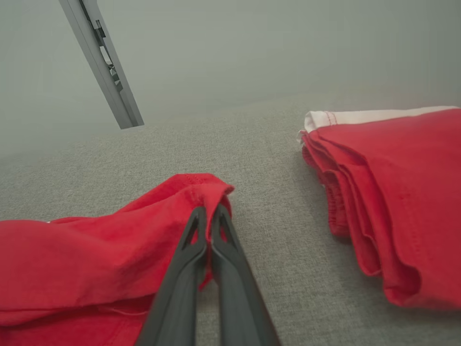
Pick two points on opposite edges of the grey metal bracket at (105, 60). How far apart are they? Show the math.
True span: about 7.3 cm
Endpoints: (90, 67), (117, 55)
Apparent span = sqrt((117 - 90)^2 + (67 - 55)^2) = 30 px
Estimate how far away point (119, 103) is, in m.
0.64
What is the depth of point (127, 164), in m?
0.28
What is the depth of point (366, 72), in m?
0.56
